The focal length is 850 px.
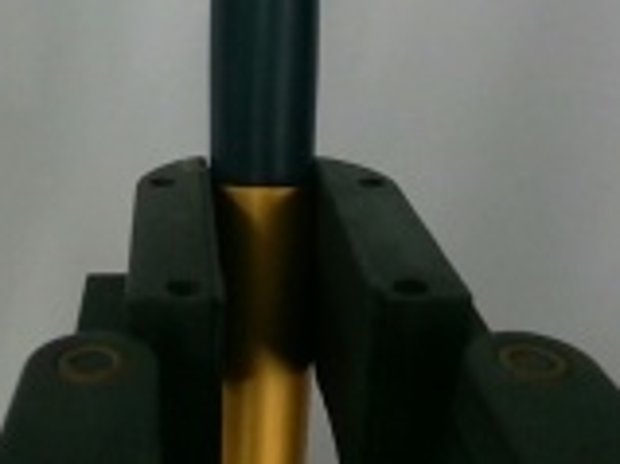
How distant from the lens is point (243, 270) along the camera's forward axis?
0.302 ft

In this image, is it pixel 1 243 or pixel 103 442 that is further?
pixel 1 243

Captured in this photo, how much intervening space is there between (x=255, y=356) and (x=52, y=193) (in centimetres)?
6.0

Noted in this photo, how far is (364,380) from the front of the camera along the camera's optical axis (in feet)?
0.238

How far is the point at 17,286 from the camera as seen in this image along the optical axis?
0.455ft

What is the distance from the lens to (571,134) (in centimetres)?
16.0

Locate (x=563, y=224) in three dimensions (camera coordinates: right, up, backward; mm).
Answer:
(45, 2, -161)

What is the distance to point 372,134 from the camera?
0.496ft

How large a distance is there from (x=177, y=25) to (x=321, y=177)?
6.1cm

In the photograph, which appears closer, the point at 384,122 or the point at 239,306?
the point at 239,306

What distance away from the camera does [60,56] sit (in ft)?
0.450

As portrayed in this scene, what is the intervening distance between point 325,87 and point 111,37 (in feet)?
0.125

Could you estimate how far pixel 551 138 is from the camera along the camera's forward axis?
0.522ft

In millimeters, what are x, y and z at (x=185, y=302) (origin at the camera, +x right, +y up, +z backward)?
(-10, -6, -70)

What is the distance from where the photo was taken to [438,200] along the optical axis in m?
0.155

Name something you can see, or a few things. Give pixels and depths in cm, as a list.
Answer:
- brush [263,95]: 8.7 cm

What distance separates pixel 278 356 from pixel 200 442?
0.080 ft

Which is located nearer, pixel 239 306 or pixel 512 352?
pixel 512 352
